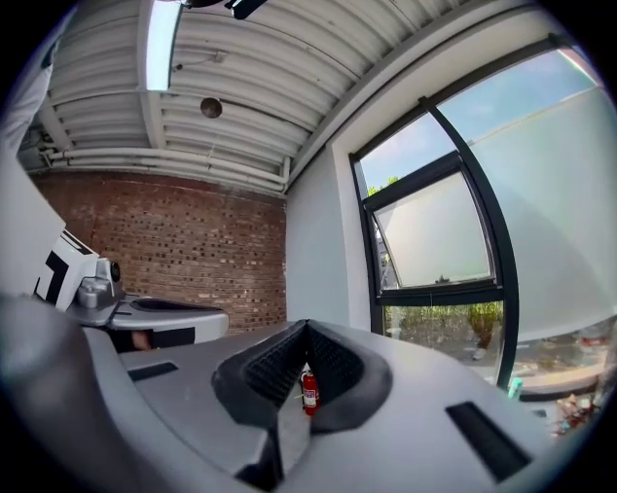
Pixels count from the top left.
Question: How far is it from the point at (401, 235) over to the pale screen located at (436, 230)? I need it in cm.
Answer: 29.7 centimetres

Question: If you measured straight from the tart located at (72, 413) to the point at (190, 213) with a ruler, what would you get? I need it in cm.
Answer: I can't spot any tart.

